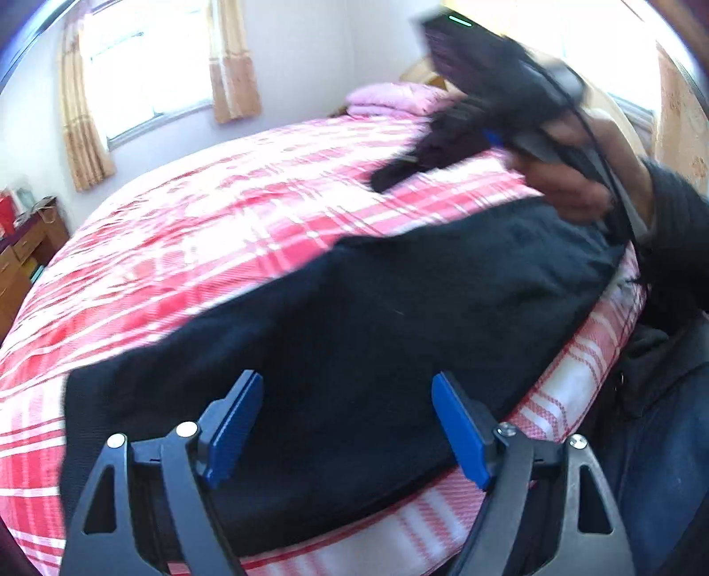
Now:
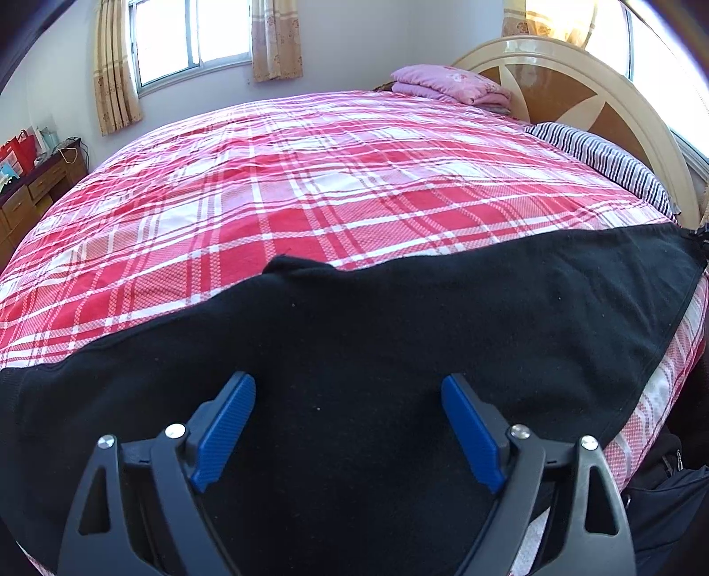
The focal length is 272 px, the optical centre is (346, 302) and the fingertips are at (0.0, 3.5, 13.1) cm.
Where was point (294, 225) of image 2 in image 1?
[328, 226]
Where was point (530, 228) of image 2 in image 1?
[491, 203]
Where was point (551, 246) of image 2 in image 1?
[511, 210]
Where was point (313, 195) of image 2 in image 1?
[331, 206]
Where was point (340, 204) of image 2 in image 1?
[354, 210]
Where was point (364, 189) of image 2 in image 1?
[366, 198]
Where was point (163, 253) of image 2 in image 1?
[224, 259]
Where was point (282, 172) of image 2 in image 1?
[296, 194]
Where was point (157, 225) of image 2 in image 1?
[204, 242]
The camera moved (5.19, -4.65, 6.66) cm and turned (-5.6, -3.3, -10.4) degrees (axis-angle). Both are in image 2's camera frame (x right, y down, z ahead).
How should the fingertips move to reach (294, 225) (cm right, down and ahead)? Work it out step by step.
Match in image 1: (328, 226)
Lens distortion: small
Without the rotation = (328, 226) rotated by (5.6, 3.3, 10.4) degrees = (360, 196)
Disparity in x = 360 - 294 = 66 px
Pixels from centre = 360 - 346 = 14 px
Depth = (focal length * move right - pixels from centre * move ahead) / disparity = (272 * 5.19 - 14 * 6.66) / 66 = (1411.68 - 93.24) / 66 = 1318.44 / 66 = 20.0 cm
Right of the camera: about -4.0 cm
Down from the camera: about -5.9 cm
Offset = (right, down, depth) - fingertips = (-4.0, -5.9, 20.0) - (0.0, 3.5, 13.1) = (-4.0, -9.4, 6.9) cm
Would the fingertips close on that exact spot? no
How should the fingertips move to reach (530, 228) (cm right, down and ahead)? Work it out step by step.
Match in image 1: (491, 203)
Lens distortion: too large to triangulate
Estimated depth: about 20.1 cm
Right of the camera: about 17.0 cm
Down from the camera: about -6.7 cm
Offset = (right, down, depth) - fingertips = (17.0, -6.7, 20.1) - (0.0, 3.5, 13.1) = (17.0, -10.2, 7.0) cm
Would the fingertips close on that exact spot? no
